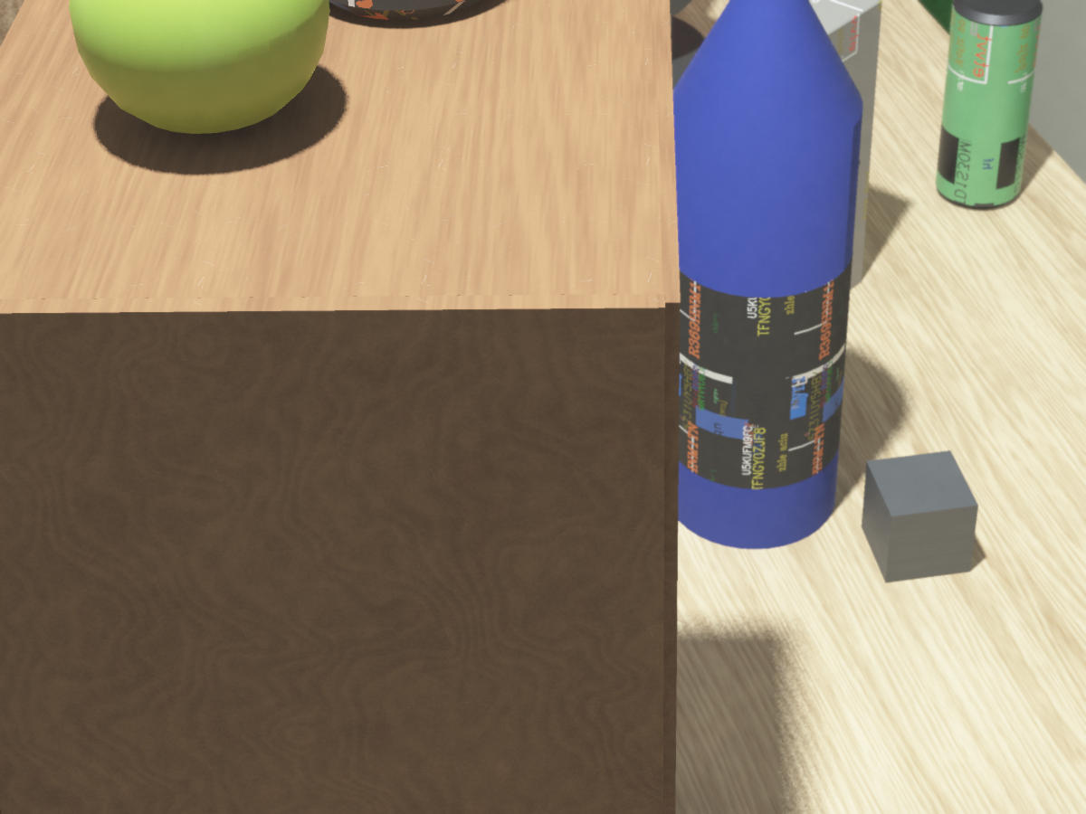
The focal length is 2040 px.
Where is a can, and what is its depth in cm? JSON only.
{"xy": [987, 100], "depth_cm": 123.5}
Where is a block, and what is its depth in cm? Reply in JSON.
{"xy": [919, 516], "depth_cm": 99.2}
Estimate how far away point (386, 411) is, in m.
0.487
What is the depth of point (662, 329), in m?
0.470
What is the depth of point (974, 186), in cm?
127.3
